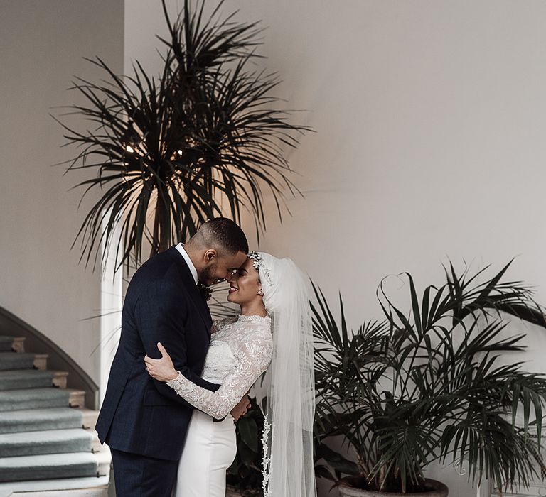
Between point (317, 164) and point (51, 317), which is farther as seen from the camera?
point (51, 317)

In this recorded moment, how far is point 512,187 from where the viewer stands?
12.1 feet

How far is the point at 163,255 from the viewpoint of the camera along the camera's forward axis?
271 cm

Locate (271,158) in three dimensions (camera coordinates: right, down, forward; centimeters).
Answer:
(-1, -65, 529)

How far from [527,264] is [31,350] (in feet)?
18.3

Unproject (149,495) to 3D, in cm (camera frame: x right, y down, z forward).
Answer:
(-44, 89, 261)

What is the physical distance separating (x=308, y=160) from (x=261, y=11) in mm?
1331

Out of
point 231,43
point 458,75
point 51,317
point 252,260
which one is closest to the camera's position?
point 252,260

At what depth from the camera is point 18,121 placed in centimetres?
792

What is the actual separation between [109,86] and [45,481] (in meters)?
4.13

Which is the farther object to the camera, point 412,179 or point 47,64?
point 47,64

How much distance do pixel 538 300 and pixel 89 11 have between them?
20.0 ft

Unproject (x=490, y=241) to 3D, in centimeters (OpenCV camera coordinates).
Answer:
(113, -4, 379)

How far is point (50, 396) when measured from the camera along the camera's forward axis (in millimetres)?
6590

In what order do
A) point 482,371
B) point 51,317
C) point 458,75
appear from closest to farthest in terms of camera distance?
point 482,371
point 458,75
point 51,317

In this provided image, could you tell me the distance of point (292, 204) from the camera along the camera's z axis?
16.7 feet

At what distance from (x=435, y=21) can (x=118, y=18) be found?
4.67 metres

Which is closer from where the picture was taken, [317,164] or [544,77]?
[544,77]

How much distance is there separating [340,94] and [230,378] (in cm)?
262

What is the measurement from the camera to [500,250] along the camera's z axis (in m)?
3.74

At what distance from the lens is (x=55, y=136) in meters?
7.79

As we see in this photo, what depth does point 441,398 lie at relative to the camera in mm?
3184

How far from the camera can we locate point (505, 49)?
376cm
